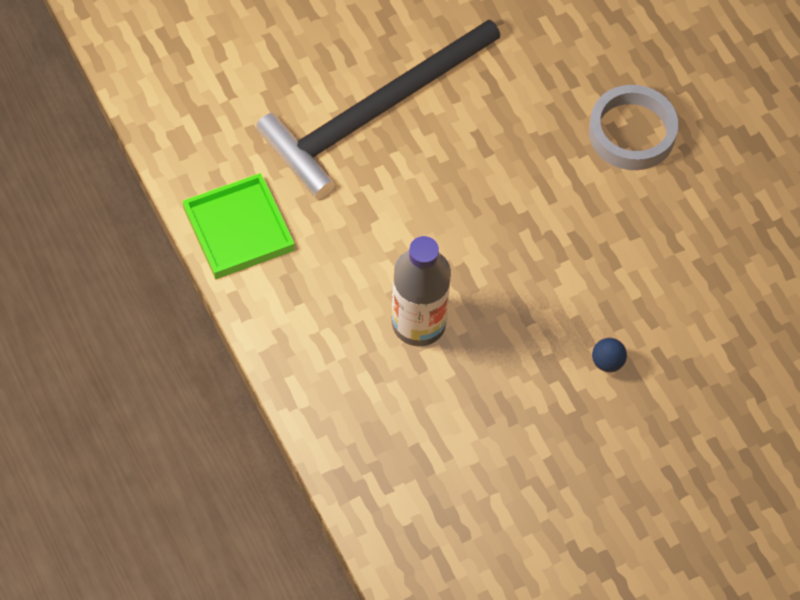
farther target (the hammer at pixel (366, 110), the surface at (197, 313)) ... surface at (197, 313)
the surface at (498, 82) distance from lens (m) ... 2.66
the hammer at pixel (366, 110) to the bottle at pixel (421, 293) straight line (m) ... 0.30
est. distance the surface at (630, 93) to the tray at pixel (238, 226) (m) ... 0.46
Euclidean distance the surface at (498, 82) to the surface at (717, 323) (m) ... 0.38
